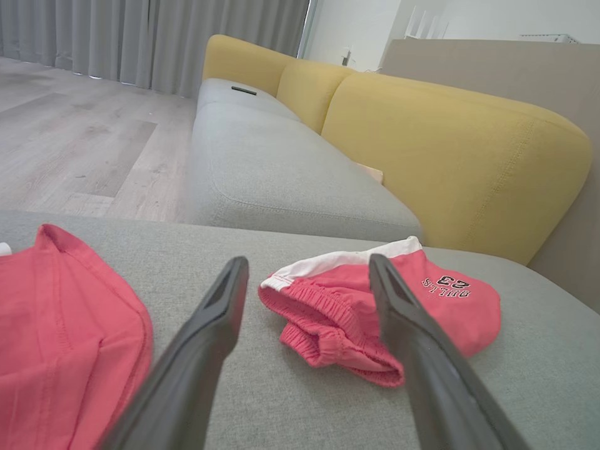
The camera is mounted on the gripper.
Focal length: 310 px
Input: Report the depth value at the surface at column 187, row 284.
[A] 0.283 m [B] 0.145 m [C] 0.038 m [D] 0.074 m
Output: A
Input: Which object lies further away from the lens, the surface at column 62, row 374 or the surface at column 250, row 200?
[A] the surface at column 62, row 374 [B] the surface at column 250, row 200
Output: B
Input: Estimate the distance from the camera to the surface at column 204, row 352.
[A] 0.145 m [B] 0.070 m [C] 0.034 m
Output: B
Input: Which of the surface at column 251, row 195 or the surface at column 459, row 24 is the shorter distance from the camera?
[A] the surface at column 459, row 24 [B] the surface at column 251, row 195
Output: B
